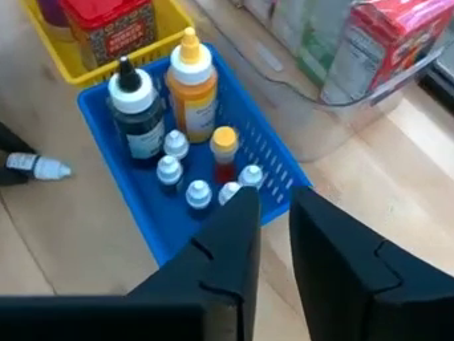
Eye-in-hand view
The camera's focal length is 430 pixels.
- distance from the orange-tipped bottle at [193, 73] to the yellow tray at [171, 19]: 116 mm.
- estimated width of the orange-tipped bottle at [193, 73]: 34 mm.
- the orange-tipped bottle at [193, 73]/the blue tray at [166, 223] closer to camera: The orange-tipped bottle.
